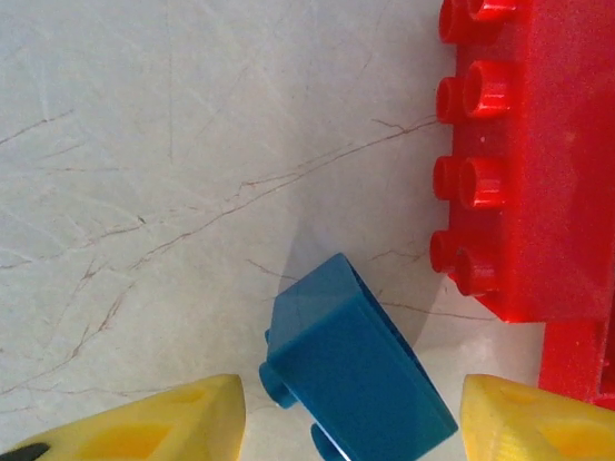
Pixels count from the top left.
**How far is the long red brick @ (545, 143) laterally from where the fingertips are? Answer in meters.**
0.031 m to the right

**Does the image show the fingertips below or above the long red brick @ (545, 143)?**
below

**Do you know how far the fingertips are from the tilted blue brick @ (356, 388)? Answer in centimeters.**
2.3 cm

